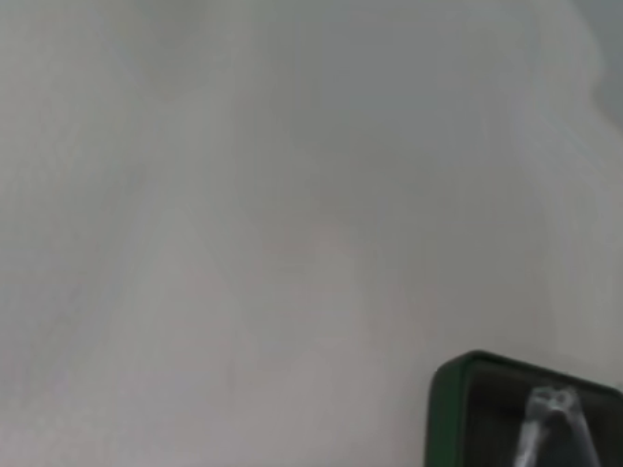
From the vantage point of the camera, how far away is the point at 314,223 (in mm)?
238

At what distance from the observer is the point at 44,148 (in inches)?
8.33

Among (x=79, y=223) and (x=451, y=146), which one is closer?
(x=79, y=223)

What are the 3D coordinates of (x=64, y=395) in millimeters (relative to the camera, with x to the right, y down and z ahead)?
(-57, 37, 194)

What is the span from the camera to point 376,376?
23.0 cm

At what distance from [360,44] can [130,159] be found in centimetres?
8.9

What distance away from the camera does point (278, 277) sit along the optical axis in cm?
22.7

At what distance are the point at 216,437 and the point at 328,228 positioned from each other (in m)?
0.068

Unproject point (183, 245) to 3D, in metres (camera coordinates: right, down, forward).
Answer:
(-0.033, 0.003, 0.219)

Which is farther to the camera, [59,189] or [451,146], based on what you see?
[451,146]

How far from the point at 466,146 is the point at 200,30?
0.093 meters

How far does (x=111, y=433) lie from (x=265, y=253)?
2.46 inches

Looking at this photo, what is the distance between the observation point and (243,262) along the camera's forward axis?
0.735 ft

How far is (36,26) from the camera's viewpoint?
0.221 meters

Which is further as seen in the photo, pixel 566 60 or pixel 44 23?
pixel 566 60

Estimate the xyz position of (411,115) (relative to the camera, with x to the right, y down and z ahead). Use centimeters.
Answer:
(3.2, -3.8, 26.7)

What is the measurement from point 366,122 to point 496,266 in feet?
0.203

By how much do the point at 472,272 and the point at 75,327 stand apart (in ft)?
0.396

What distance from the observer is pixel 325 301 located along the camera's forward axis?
0.231 m

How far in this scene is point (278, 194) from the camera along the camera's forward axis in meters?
0.236

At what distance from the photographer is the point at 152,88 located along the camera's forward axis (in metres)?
0.230
